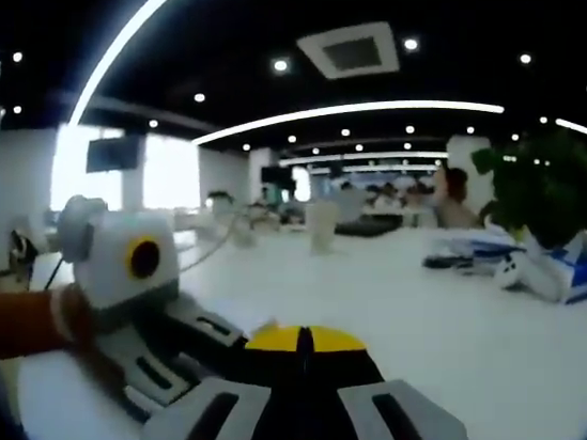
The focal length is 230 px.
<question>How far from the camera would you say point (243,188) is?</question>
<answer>Approximately 608.3 centimeters.</answer>
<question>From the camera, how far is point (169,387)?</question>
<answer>About 7.9 centimeters from the camera.</answer>
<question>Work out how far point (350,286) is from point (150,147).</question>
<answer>It's about 509.1 centimeters.</answer>
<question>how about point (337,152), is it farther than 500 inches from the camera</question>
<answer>no</answer>
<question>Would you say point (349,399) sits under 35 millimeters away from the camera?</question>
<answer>no</answer>
